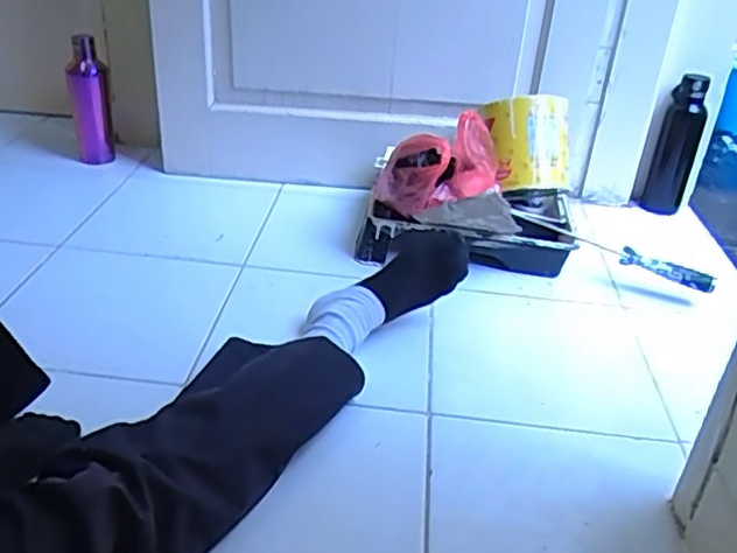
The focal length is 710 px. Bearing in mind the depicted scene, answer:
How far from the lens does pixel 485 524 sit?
71.9 centimetres

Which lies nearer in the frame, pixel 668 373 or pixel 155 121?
pixel 668 373

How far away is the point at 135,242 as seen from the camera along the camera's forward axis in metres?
1.192

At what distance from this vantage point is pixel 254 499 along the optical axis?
0.694 m

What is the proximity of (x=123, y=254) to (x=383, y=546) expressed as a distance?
67.4 centimetres

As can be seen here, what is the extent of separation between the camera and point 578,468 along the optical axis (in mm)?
801

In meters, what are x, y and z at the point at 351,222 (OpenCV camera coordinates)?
(-0.030, -0.095, 1.252)

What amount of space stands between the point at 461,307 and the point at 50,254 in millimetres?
652

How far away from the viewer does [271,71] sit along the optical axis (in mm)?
1382

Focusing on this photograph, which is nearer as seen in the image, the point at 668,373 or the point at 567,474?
the point at 567,474

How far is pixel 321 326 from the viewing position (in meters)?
0.897

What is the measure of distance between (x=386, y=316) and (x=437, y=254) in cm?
10.8

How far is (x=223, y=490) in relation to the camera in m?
0.665

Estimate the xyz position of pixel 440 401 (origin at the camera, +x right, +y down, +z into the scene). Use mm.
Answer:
(88, 154, 875)

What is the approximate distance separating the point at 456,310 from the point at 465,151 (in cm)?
24.7

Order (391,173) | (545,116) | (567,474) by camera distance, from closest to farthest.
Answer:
(567,474) → (391,173) → (545,116)

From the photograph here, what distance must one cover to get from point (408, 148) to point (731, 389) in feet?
1.851

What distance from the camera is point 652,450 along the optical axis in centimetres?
83.1

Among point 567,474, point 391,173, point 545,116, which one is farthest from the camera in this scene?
point 545,116

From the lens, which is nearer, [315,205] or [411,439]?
[411,439]

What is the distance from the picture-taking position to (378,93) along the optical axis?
1.338 metres

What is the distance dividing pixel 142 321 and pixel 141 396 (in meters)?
0.143

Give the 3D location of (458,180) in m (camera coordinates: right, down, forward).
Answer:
(0.139, -0.148, 1.096)
